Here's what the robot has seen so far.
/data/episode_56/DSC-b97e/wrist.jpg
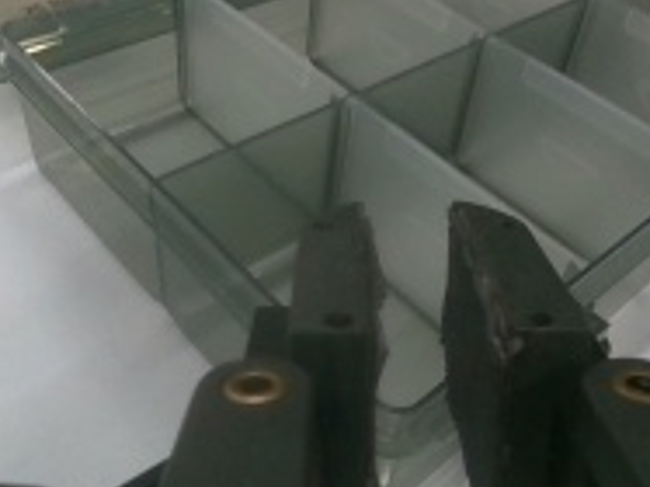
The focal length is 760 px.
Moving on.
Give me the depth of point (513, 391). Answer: about 78 mm
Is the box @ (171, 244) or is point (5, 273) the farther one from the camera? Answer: point (5, 273)
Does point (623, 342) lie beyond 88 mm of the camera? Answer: yes
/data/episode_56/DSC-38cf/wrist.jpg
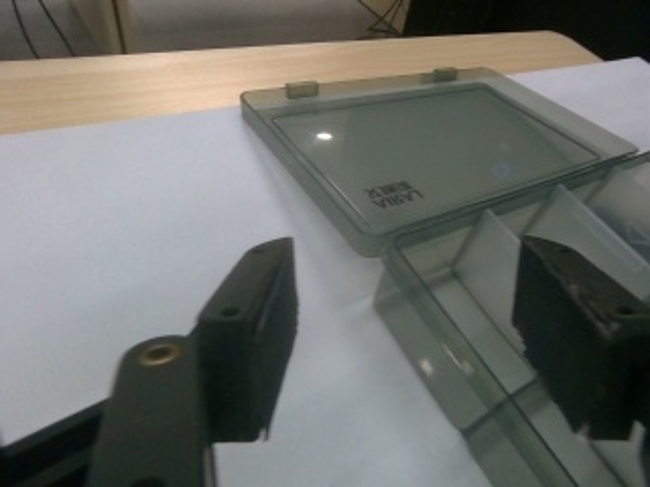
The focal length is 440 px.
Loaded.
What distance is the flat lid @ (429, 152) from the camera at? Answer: about 254 mm
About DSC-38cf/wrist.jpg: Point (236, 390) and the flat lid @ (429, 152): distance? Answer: about 209 mm
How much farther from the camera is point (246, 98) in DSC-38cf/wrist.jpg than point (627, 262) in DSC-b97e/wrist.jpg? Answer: 110 mm
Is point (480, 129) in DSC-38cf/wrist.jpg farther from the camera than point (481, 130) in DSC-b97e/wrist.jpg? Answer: yes
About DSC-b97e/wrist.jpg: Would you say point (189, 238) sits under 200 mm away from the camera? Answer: yes
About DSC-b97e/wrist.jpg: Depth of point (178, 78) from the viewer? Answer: about 211 mm
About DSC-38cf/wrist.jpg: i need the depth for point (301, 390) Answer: about 158 mm
